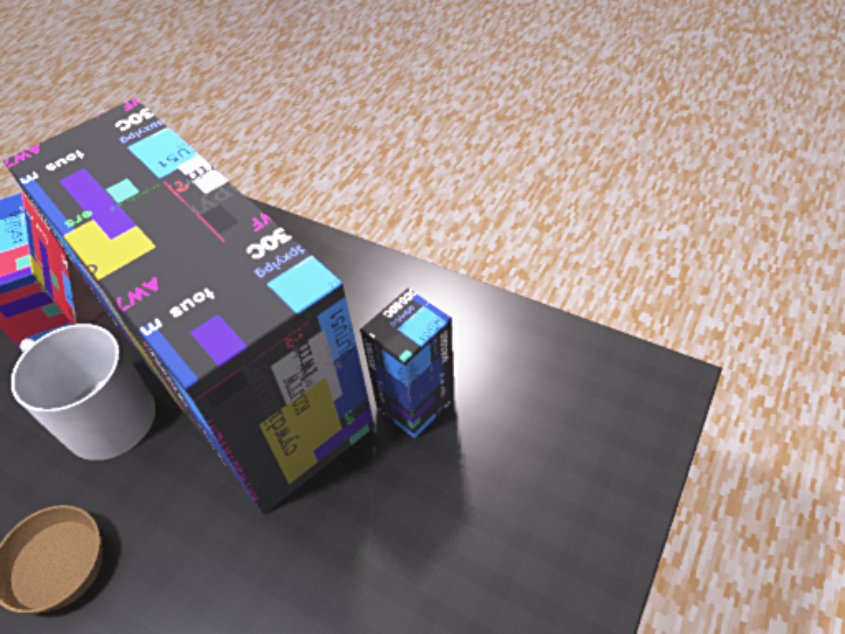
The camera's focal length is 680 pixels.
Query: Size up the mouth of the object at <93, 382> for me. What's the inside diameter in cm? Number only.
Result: 7
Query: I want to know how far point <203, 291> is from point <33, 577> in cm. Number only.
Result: 25
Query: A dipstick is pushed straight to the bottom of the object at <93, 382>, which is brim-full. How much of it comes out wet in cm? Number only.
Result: 7
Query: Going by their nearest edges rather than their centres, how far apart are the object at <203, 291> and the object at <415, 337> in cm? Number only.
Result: 1
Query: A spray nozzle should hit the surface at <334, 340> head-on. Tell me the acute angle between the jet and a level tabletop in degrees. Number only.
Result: 0
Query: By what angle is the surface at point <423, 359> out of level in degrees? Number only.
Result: 90
